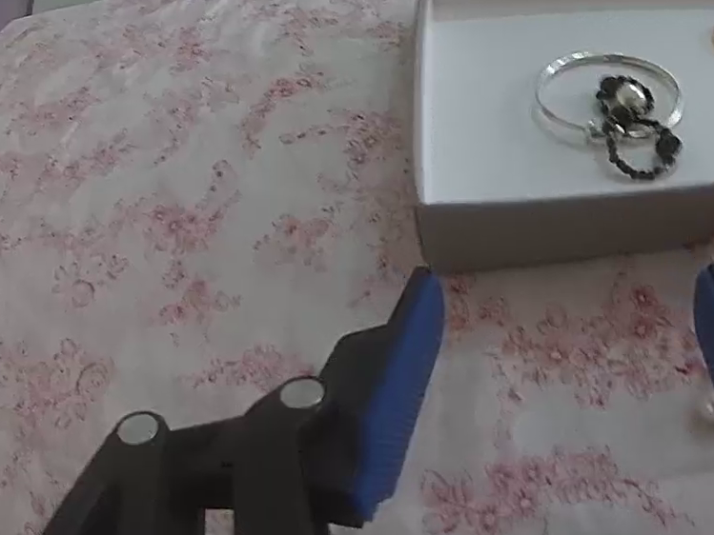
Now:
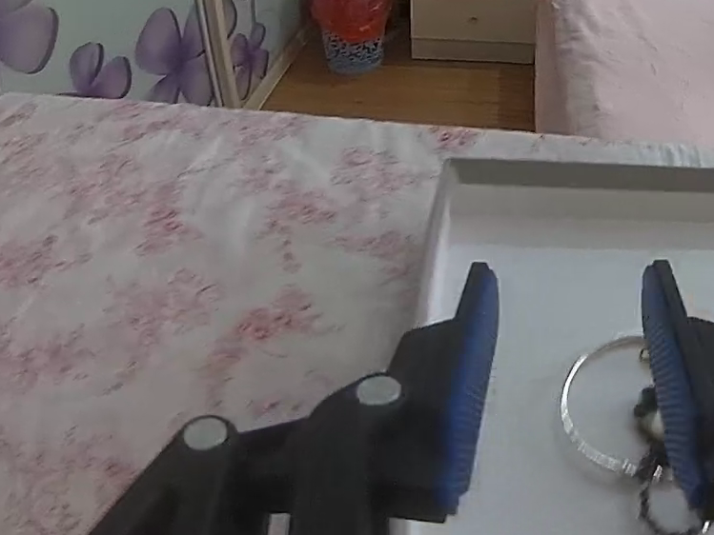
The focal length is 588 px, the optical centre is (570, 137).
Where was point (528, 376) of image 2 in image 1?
[509, 88]
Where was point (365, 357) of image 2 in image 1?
[375, 94]
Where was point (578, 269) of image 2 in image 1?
[541, 26]
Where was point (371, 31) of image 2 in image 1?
out of view
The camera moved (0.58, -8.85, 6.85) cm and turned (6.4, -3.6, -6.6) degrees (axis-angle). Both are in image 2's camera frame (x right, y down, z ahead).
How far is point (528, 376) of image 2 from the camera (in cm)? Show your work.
Match in image 1: (509, 88)
Lens distortion: too large to triangulate
Depth by eye ≈ 21.6 cm
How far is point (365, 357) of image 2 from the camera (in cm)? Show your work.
Match in image 1: (375, 94)
Lens distortion: too large to triangulate
Depth by eye ≈ 21.4 cm
